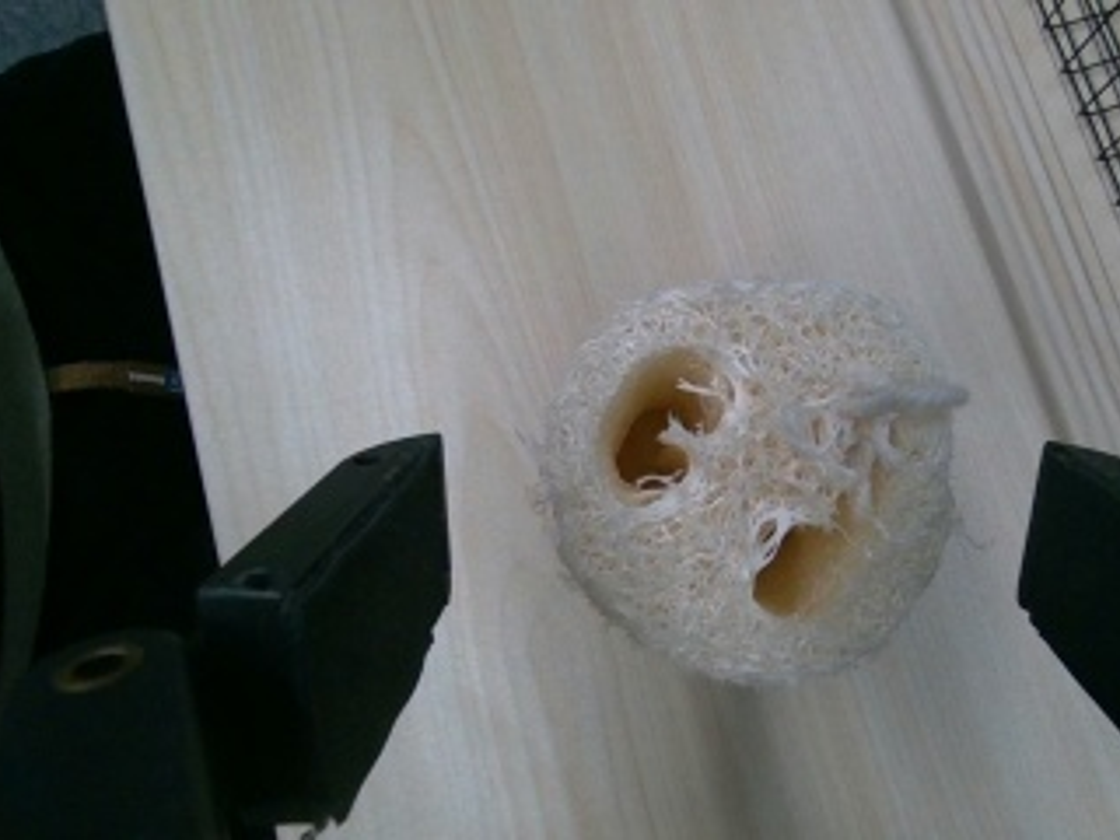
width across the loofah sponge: 6 cm
